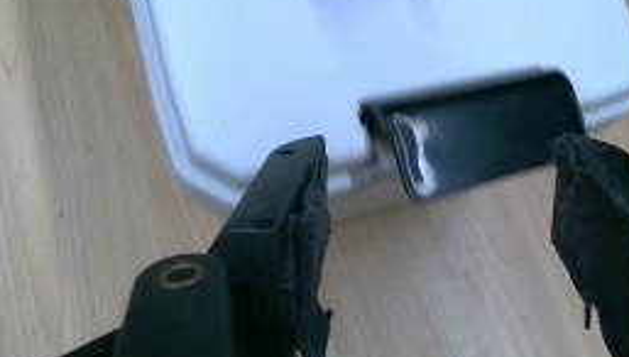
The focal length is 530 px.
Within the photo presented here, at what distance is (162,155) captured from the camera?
0.30 m

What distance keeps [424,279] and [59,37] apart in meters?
0.24

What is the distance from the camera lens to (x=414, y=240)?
30.3 centimetres

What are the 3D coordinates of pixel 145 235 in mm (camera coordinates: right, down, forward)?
(-84, 29, 289)

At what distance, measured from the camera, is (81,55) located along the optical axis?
0.31m

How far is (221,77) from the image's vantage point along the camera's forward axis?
160mm

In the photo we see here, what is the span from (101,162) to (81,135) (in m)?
0.02

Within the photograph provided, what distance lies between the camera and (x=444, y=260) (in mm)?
302

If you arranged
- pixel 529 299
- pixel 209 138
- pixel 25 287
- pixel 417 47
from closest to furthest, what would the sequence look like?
pixel 209 138 < pixel 417 47 < pixel 25 287 < pixel 529 299

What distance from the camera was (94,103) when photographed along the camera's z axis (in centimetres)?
30.7

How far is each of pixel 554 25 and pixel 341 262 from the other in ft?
0.54

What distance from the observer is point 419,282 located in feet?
0.97

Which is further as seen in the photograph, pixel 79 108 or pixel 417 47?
pixel 79 108

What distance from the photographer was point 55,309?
275 mm

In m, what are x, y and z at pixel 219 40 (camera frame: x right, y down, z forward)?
(-0.028, -0.042, 0.163)

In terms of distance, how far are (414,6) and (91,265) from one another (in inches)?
7.97

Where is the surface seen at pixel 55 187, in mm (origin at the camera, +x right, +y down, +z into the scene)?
(-129, 3, 291)

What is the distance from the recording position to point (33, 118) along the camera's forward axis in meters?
0.30

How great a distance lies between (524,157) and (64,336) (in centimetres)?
22.8

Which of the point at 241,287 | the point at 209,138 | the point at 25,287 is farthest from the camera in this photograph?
the point at 25,287

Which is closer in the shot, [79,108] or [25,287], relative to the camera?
[25,287]

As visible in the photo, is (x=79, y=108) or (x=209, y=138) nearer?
(x=209, y=138)

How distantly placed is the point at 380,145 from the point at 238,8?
6.2 centimetres
